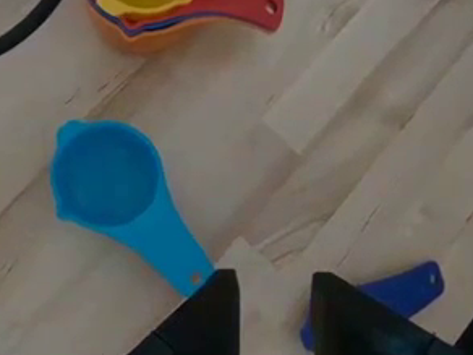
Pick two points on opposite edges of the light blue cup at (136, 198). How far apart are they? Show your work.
True size ~ 6.2 cm
Opposite edges: (111, 238), (161, 160)
Apparent size = sqrt((161 - 111)**2 + (238 - 160)**2) = 93 px
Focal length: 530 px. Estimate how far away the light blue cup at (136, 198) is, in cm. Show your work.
Distance from the camera = focal length * true size / apparent size = 530 * 6.2 / 93 = 35.3 cm
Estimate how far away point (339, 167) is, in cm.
42.2
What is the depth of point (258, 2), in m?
0.36
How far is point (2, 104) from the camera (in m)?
0.37
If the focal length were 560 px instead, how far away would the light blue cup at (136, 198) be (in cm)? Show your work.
Distance from the camera = focal length * true size / apparent size = 560 * 6.2 / 93 = 37.3 cm
